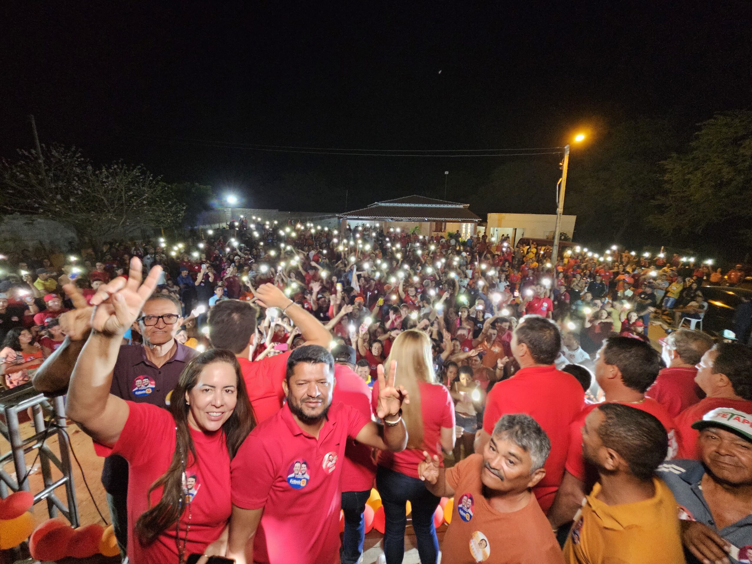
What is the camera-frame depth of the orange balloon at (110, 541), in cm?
284.0
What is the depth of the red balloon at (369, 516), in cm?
320.1
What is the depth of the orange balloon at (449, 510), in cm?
331.1
